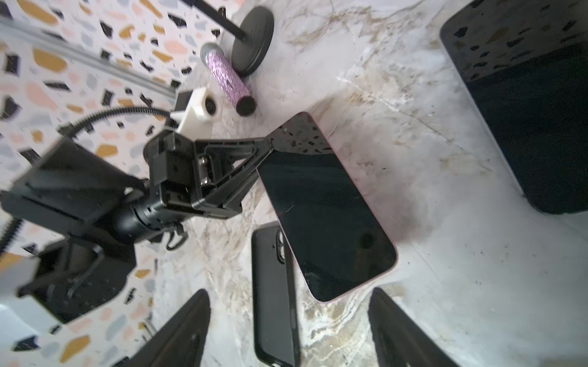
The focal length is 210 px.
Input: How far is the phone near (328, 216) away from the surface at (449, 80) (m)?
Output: around 0.139 m
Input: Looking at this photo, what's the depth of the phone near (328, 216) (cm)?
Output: around 15.1 cm
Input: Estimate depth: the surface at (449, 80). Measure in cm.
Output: around 16.2 cm
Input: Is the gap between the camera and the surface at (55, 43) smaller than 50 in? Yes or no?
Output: yes
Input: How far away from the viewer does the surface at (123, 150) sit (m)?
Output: around 0.663 m
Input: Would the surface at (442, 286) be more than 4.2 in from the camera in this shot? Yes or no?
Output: yes
